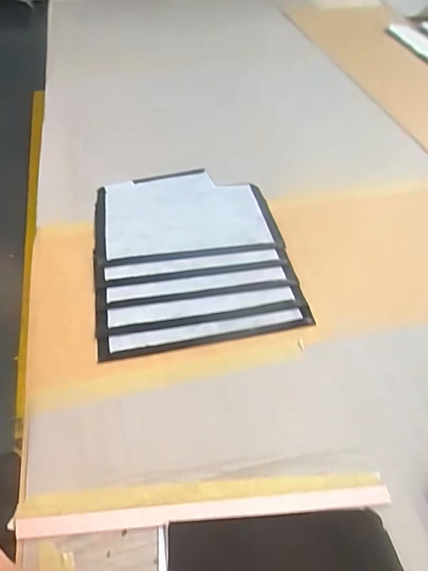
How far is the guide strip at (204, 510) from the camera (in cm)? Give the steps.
Edge pixels: (16, 529), (388, 495)
True size ≈ 21.8 cm
Size in the image = sqrt((388 - 16)^2 + (529 - 495)^2) = 374 px
Focal length ≈ 420 px
Depth = focal length * true size / size in the image = 420 * 21.8 / 374 = 24.5 cm
